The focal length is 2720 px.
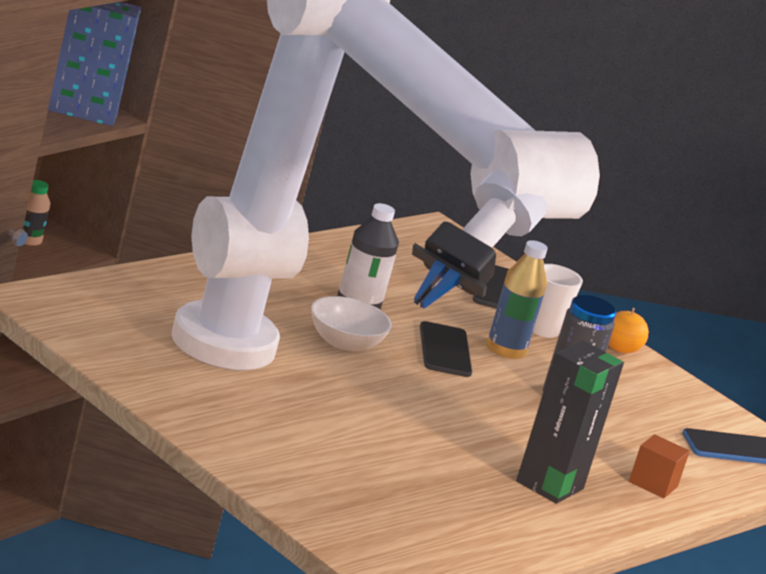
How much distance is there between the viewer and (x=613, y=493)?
357.3cm

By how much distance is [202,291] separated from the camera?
12.521ft

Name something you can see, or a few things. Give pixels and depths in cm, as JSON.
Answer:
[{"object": "cup", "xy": [556, 299], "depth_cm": 392.7}, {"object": "bowl", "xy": [349, 323], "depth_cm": 381.2}]

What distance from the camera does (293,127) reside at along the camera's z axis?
11.419 feet

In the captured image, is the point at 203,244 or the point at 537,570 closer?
the point at 537,570

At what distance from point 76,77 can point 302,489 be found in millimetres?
1308

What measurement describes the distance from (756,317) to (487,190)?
3.23 m

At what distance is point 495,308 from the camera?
4005 mm

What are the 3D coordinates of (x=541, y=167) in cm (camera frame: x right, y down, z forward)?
(19.3, -14.6, 330.9)

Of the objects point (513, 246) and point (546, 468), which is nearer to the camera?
point (546, 468)

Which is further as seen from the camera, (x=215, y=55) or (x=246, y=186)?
(x=215, y=55)

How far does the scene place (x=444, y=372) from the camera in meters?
3.77

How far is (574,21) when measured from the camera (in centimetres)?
606.9

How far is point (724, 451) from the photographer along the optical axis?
3.75m

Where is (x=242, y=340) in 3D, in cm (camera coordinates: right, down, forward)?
(-18.8, 7.1, 363.1)

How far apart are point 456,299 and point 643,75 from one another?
2251 mm

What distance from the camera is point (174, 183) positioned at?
459.7cm

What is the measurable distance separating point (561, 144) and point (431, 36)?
2736 millimetres
